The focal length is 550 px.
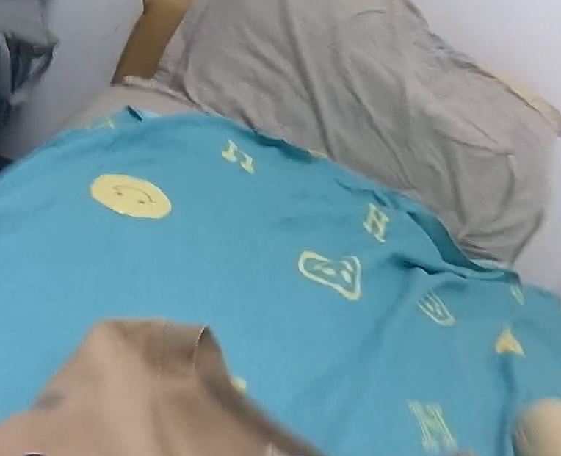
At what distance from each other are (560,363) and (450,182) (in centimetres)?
32.7

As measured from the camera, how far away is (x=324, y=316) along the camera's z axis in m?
0.447

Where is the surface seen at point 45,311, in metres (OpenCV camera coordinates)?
(-0.139, 0.048, 0.303)

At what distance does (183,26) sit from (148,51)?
72 mm

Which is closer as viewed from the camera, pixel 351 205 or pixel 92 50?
pixel 351 205

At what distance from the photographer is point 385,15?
0.805 meters

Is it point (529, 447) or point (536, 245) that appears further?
point (536, 245)

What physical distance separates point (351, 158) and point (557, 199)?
0.608 metres

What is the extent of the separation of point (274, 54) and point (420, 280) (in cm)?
37.4

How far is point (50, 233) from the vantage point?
369mm

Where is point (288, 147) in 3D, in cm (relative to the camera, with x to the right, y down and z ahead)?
(1.3, -10.8, 73.2)

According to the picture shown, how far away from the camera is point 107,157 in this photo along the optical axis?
48.9 centimetres

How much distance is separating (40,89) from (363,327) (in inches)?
32.51

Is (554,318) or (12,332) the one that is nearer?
(12,332)

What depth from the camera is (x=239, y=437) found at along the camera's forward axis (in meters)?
0.259

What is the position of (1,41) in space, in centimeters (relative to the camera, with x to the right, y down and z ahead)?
(-34.0, -25.7, 61.4)

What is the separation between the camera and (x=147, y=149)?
0.534 meters

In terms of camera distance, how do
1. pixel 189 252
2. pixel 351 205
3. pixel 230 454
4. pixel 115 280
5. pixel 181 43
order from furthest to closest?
pixel 181 43 > pixel 351 205 > pixel 189 252 > pixel 115 280 > pixel 230 454

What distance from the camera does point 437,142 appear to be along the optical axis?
0.824 m

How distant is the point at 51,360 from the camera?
274 millimetres

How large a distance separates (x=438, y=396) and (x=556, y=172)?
844 mm

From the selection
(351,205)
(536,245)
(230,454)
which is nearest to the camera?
(230,454)

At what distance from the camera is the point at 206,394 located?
26.8 cm
